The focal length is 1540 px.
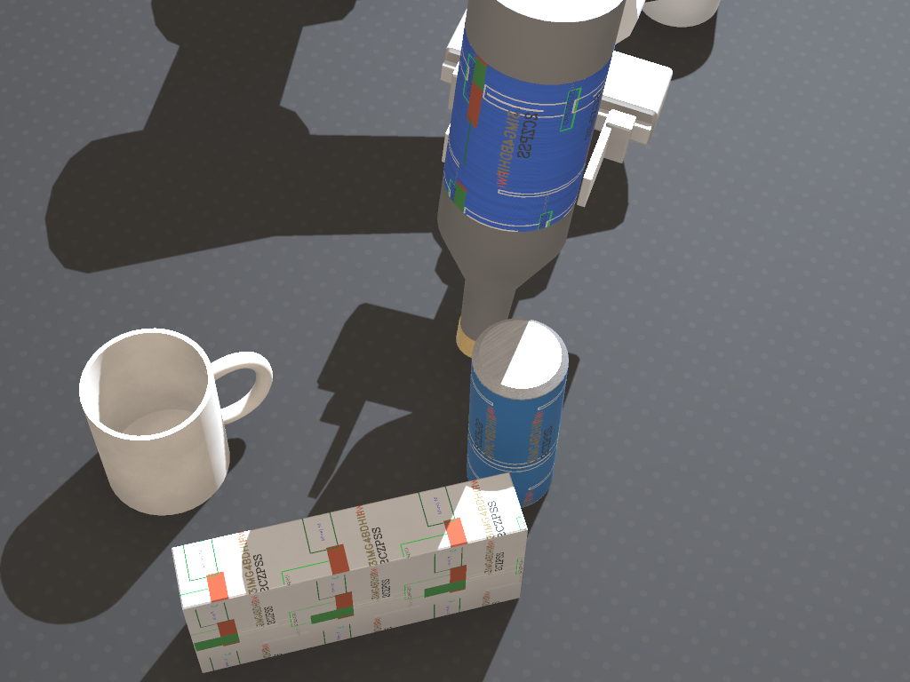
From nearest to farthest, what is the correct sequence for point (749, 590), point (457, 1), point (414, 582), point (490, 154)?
1. point (490, 154)
2. point (414, 582)
3. point (749, 590)
4. point (457, 1)

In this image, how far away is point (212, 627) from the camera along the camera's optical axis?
82.5cm

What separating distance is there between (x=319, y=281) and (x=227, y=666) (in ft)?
0.903

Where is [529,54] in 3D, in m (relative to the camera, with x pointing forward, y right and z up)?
(0.733, 0.035, 0.137)

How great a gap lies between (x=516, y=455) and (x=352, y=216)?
260 millimetres

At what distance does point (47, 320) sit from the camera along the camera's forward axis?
3.300 feet

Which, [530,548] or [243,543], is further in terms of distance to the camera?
[530,548]

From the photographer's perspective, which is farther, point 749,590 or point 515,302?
point 515,302

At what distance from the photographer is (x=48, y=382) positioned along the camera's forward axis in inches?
38.54

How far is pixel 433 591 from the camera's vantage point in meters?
0.861

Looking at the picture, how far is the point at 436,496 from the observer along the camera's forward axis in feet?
2.747

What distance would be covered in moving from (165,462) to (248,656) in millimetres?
120

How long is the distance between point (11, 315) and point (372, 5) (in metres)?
0.370

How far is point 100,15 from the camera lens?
3.816 ft

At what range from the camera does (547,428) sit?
0.862 metres

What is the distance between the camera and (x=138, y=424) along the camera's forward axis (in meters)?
0.958

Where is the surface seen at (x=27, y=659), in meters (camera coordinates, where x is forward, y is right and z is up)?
(0.875, -0.244, -0.181)
